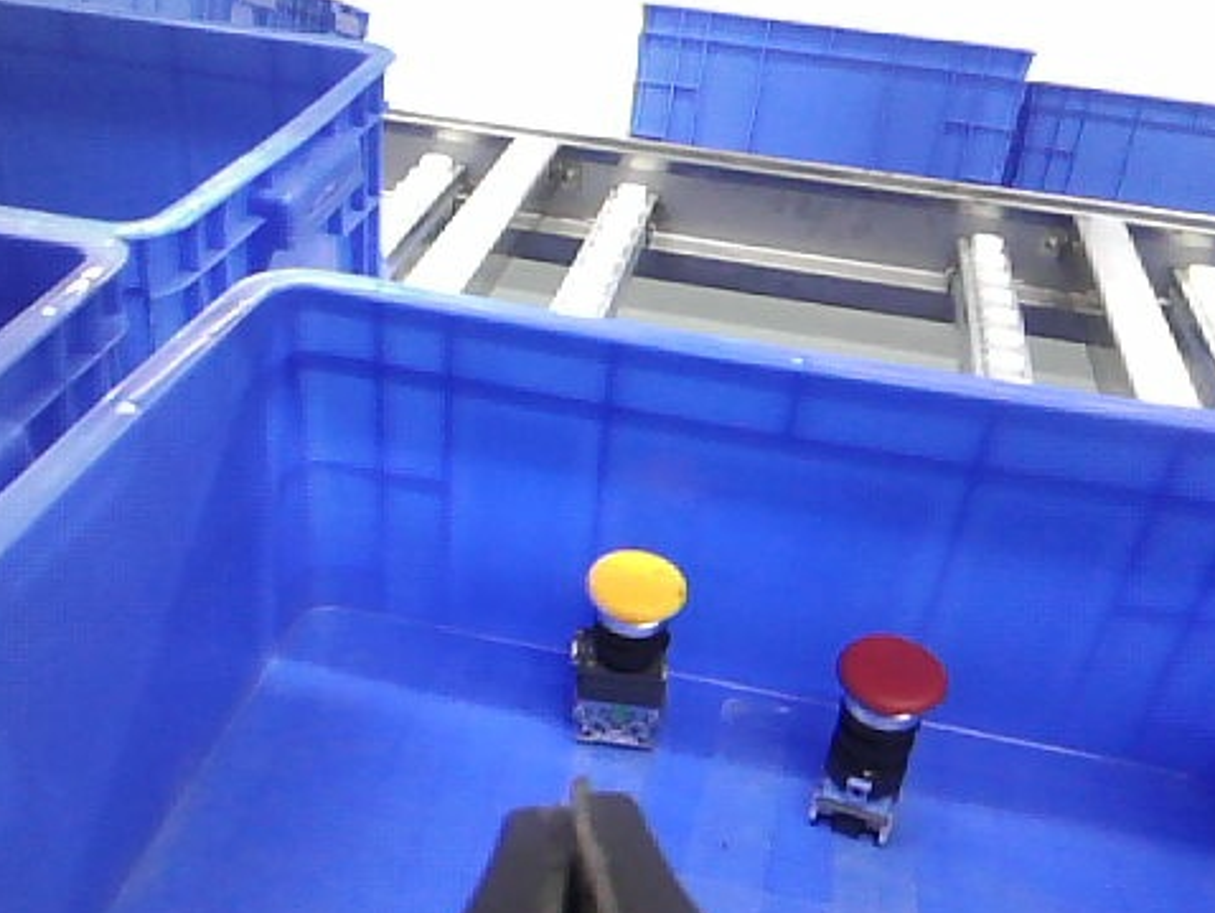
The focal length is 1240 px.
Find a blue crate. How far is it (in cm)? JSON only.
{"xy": [723, 80], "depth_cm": 113.8}
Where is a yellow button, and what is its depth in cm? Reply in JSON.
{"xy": [639, 588], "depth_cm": 45.3}
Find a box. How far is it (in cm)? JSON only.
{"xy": [158, 779], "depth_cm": 43.3}
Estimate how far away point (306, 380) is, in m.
0.479
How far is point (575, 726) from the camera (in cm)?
48.7
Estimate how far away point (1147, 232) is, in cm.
94.4
